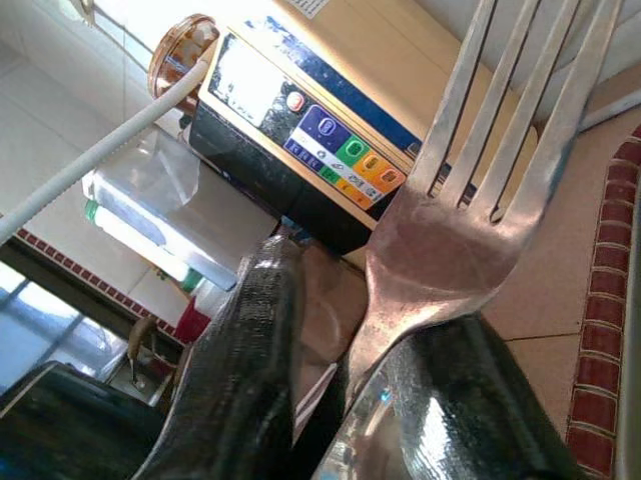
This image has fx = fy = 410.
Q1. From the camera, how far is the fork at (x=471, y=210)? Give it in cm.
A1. ~8.0 cm

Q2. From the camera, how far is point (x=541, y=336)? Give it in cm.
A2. ~24.7 cm

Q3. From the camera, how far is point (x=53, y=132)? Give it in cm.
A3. ~84.5 cm

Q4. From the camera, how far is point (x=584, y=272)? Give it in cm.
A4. ~25.0 cm

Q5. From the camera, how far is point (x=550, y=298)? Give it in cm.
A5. ~26.0 cm

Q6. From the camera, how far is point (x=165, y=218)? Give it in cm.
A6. ~46.1 cm

